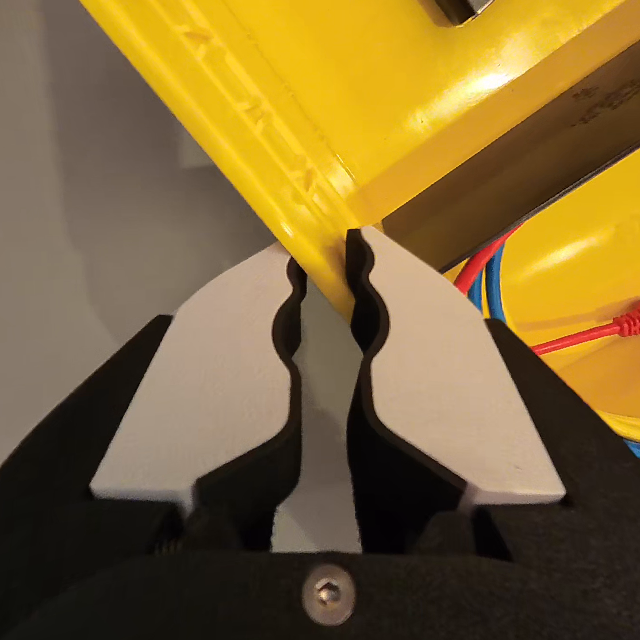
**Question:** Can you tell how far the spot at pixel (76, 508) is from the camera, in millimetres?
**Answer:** About 65 millimetres.

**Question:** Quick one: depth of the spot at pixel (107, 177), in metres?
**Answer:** About 0.206 metres.

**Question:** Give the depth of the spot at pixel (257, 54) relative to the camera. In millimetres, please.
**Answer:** About 161 millimetres.

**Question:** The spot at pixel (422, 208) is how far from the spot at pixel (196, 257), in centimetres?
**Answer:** About 11.1 centimetres.

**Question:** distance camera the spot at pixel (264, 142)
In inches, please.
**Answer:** About 4.7 inches.

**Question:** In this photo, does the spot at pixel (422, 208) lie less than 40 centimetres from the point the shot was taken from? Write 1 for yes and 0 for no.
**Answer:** 1

